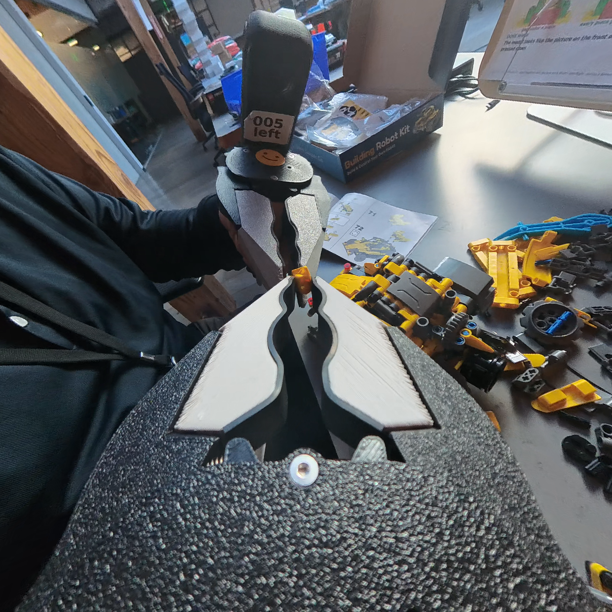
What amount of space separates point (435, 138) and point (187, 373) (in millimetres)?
619

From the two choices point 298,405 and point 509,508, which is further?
point 298,405

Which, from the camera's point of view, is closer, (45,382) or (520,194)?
(45,382)

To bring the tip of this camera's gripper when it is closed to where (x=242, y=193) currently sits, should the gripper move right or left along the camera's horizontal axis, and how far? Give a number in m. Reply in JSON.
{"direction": "left", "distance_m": 0.048}

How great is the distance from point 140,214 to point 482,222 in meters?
0.485

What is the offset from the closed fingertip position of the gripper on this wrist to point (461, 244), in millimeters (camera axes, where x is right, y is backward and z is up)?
(192, -164, 61)

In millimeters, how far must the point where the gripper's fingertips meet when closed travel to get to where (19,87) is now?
980

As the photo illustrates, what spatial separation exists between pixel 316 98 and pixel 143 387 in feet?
2.461

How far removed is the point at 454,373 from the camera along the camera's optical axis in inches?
7.40

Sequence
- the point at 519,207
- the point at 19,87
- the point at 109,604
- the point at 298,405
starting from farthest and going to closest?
the point at 19,87
the point at 519,207
the point at 298,405
the point at 109,604

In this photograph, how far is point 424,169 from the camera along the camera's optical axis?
1.461 ft

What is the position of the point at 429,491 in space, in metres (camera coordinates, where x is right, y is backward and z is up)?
(0.023, -0.049, -0.035)

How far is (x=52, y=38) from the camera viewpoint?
3973 mm

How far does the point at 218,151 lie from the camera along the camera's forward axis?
3546 mm

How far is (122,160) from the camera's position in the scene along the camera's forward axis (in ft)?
13.293

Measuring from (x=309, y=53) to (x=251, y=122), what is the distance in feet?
0.210

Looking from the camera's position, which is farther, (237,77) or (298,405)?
(237,77)

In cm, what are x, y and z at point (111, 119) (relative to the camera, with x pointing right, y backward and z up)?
(-332.6, -438.1, 319.0)

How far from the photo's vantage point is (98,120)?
3.767 metres

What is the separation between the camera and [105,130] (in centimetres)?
385.7

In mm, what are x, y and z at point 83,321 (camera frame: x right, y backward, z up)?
(-225, -259, -15)

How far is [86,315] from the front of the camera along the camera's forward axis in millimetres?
261

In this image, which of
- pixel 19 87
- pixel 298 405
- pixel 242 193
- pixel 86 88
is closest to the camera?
pixel 242 193

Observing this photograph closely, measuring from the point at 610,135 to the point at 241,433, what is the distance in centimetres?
56.7

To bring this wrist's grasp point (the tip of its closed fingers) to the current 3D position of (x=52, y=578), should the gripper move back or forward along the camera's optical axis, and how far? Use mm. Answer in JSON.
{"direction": "back", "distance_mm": 111}

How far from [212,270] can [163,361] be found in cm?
16.8

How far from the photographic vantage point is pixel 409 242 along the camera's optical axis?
34.7cm
